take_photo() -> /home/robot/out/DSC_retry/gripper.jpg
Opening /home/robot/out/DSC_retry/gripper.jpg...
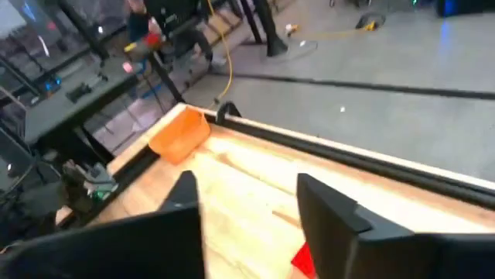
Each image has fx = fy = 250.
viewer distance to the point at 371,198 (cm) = 38.3
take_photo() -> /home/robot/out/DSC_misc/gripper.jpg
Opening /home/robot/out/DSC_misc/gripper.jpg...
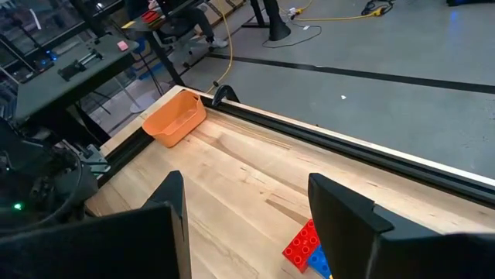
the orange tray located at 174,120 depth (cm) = 69.6
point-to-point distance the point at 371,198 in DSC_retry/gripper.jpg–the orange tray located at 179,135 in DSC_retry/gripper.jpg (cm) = 52.4
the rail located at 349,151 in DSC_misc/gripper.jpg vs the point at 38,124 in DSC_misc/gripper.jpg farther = point at 38,124 in DSC_misc/gripper.jpg
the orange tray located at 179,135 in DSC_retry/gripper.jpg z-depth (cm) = 71.7
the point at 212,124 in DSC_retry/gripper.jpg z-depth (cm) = 72.1
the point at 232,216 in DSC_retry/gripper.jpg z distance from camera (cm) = 46.3
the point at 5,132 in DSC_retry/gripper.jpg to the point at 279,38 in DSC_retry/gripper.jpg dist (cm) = 282.3
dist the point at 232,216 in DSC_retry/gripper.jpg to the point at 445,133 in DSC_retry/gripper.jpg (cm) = 147.4
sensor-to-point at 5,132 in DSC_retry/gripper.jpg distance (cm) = 50.6
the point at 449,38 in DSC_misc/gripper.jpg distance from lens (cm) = 190.0
